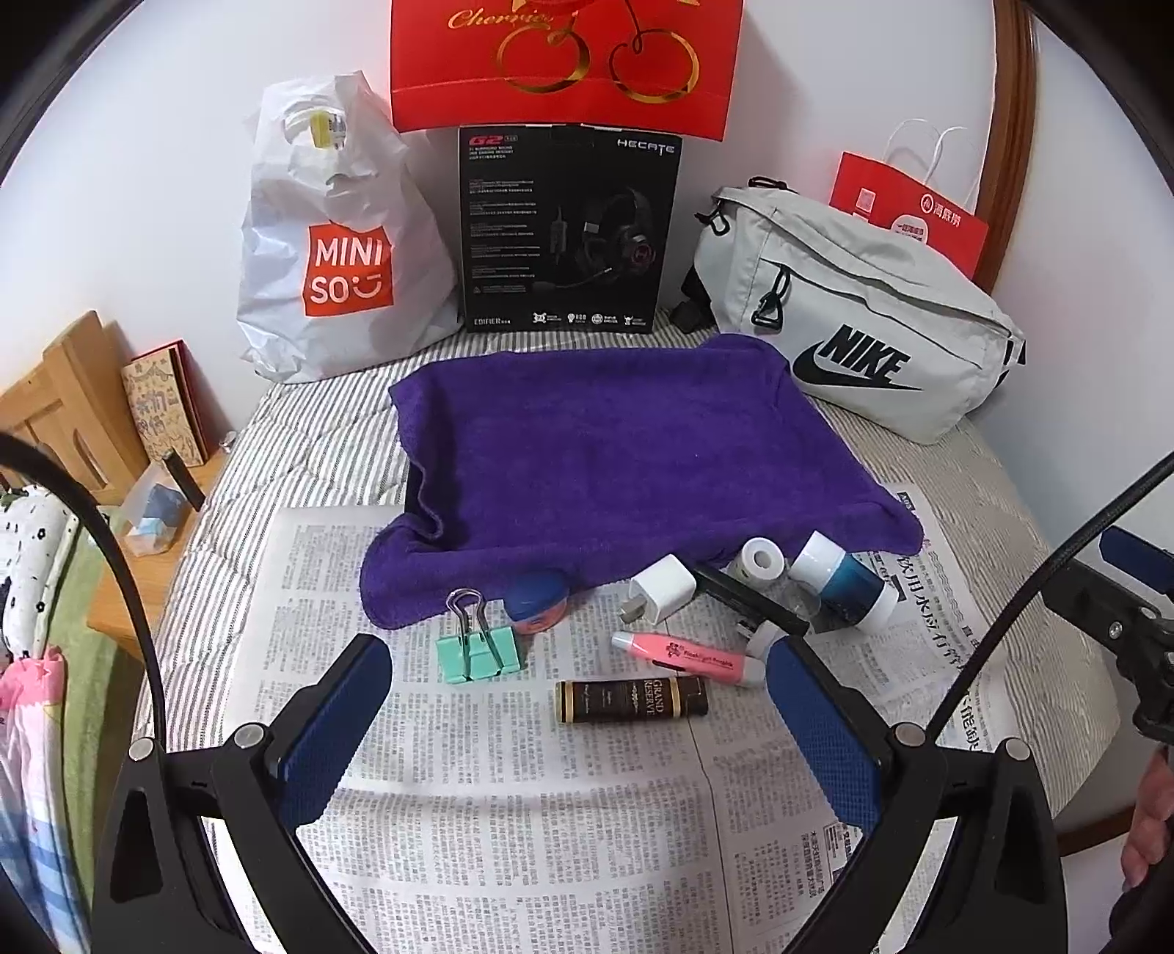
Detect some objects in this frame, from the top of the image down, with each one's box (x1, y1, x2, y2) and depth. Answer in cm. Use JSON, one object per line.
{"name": "white plastic bag", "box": [238, 73, 459, 383], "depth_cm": 30.7}
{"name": "black headset box", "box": [459, 125, 682, 333], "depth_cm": 38.0}
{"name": "grey Nike bag", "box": [693, 188, 1024, 443], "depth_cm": 34.6}
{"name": "purple towel", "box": [360, 335, 922, 629], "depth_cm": 33.2}
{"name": "blue white bottle", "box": [790, 532, 899, 636], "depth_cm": 23.8}
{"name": "white tape roll", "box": [726, 538, 787, 591], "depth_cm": 26.3}
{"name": "white power adapter", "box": [621, 555, 696, 625], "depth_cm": 24.3}
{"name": "blue round container", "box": [503, 570, 570, 636], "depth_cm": 22.9}
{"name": "teal binder clip", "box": [437, 589, 521, 684], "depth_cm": 22.5}
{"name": "pink tube", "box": [611, 632, 766, 687], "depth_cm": 23.4}

